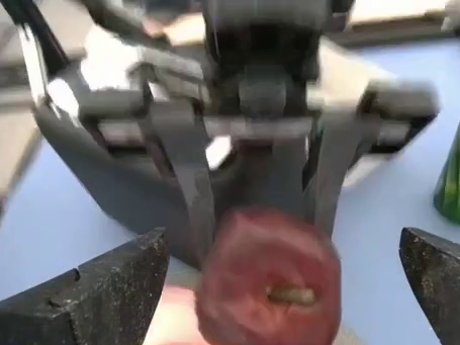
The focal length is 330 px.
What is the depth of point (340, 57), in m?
0.439
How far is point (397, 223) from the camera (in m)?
0.371
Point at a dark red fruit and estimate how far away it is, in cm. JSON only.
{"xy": [269, 289], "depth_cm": 11.8}
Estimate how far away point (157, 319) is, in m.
0.323
